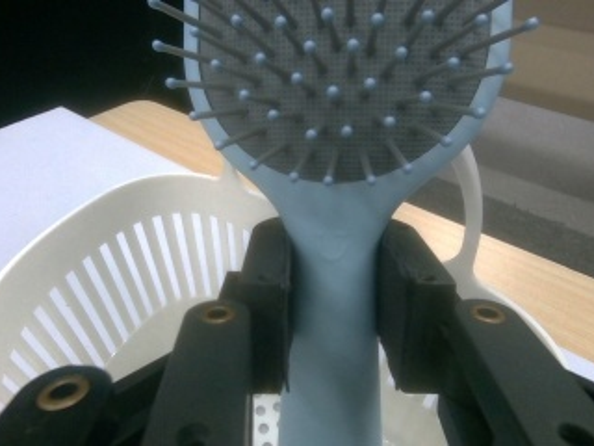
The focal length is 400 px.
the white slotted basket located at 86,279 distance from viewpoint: 0.15 m.
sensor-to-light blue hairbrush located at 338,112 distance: 0.08 m.
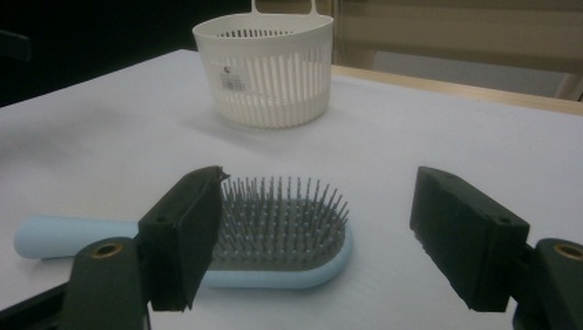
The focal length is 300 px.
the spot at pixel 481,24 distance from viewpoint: 1.40 m.
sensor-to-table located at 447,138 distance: 0.30 m.
